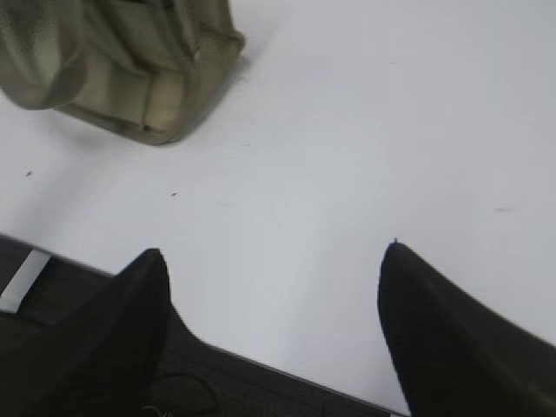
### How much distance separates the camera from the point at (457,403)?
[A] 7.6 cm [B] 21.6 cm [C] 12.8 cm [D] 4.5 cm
A

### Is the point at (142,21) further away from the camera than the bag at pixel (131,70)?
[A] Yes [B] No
B

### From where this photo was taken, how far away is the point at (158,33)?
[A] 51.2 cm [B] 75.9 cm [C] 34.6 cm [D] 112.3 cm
C

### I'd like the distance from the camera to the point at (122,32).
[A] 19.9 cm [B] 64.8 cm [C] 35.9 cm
C

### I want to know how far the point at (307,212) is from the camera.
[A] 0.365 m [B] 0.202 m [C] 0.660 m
A

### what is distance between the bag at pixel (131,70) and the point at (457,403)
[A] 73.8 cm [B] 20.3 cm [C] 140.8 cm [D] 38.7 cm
D

